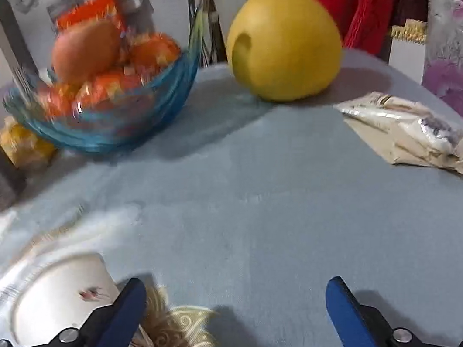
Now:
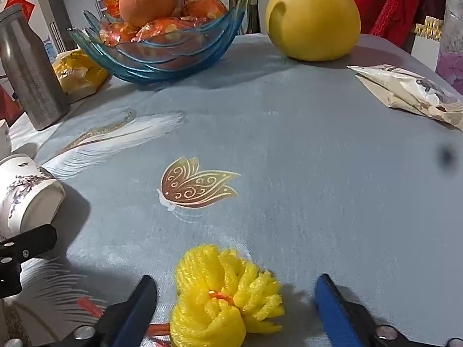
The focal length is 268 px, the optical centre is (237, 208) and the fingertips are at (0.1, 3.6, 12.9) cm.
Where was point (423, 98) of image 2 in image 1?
[432, 144]
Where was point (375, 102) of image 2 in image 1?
[374, 158]
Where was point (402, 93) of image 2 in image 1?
[406, 141]
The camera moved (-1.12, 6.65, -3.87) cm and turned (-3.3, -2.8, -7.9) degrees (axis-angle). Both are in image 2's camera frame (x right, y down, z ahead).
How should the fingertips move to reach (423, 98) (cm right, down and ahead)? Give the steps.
Same point in image 1: (432, 144)
Lens distortion: too large to triangulate
Depth ≈ 19.5 cm
Right of the camera ≈ 17.9 cm
Down from the camera ≈ -10.6 cm
From the fingertips = (right, down, depth) - fingertips = (17.9, -10.6, 19.5) - (0.1, 3.6, 12.9) = (17.8, -14.2, 6.6) cm
Between the fingers? no
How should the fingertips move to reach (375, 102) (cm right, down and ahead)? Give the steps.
Same point in image 1: (374, 158)
Lens distortion: too large to triangulate
Depth ≈ 22.0 cm
Right of the camera ≈ 13.4 cm
Down from the camera ≈ -10.3 cm
From the fingertips = (right, down, depth) - fingertips = (13.4, -10.3, 22.0) - (0.1, 3.6, 12.9) = (13.3, -13.9, 9.1) cm
Between the fingers? no
